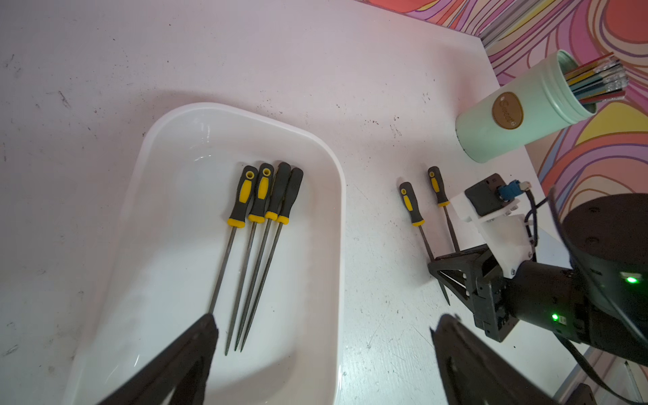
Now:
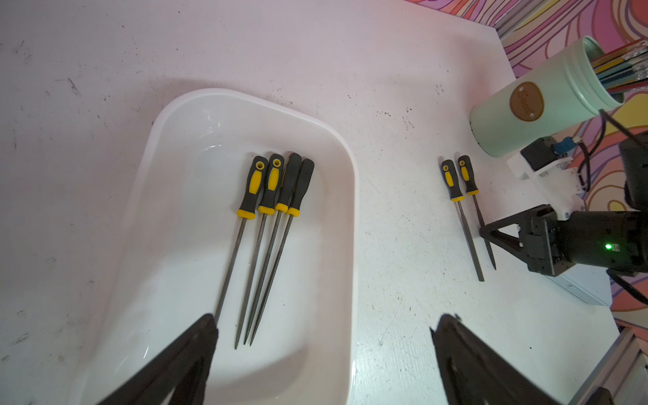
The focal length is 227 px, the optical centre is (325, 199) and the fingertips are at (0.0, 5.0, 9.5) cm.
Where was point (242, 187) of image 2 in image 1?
[233, 196]
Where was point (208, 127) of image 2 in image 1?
[198, 138]
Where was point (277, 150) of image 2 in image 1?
[267, 159]
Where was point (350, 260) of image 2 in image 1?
[336, 267]
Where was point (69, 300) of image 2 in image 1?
[59, 310]
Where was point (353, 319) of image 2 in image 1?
[339, 323]
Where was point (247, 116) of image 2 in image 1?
[237, 128]
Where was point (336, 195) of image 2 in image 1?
[324, 203]
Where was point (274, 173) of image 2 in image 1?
[264, 182]
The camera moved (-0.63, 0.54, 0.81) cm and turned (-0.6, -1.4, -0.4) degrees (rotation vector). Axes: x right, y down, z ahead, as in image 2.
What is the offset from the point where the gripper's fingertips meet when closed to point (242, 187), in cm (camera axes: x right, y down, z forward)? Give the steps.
Match in image 1: (233, 196)
Lens distortion: small
Corrected for the turn = (233, 196) rotated by (0.6, 1.4, 0.4) degrees = (239, 193)
Parallax in y = 193 - 187 = 6 px, too small to triangulate
Depth ≈ 23.3 cm
Right of the camera = (x - centre x) * depth / focal length = (242 - 325) * 23.3 / 227 = -8.5 cm
Down from the camera = (y - centre y) * depth / focal length = (187 - 199) * 23.3 / 227 = -1.2 cm
Offset = (right, down, depth) - fingertips = (-8.5, -1.2, 23.3) - (0.0, 5.0, 9.5) = (-8.5, -6.2, 13.8) cm
Would the fingertips close on that exact spot? no
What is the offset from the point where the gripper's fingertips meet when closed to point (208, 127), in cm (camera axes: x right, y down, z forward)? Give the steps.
Match in image 1: (198, 138)
Lens distortion: small
Corrected for the turn = (198, 138) rotated by (0.6, 1.4, 0.4) degrees = (205, 135)
Parallax in y = 135 - 127 = 8 px, too small to triangulate
Depth ≈ 21.0 cm
Right of the camera ≈ -10.8 cm
Down from the camera ≈ -6.3 cm
Offset = (right, down, depth) - fingertips = (-10.8, -6.3, 21.0) - (0.0, 5.0, 9.5) = (-10.8, -11.3, 11.5) cm
Would the fingertips close on that exact spot? no
